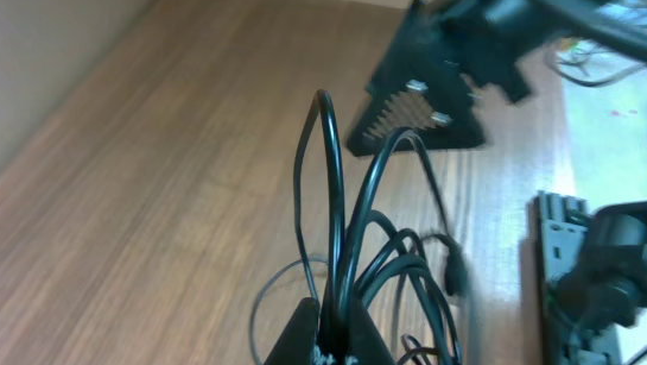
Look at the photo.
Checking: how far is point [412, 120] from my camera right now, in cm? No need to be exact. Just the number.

20

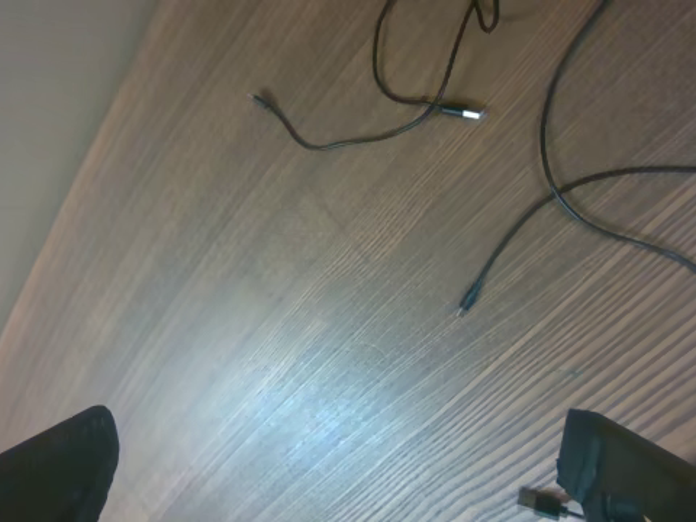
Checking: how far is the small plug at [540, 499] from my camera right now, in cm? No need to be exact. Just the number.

35

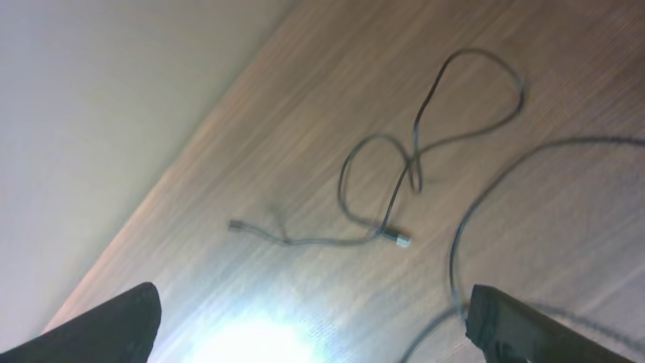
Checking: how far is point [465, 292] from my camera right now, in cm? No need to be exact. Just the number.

32

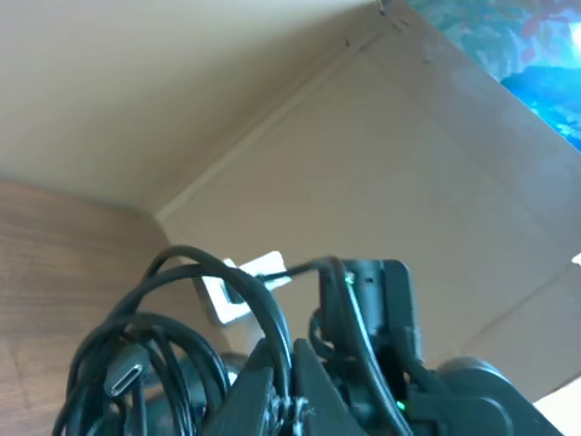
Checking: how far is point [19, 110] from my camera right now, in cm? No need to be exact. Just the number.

58

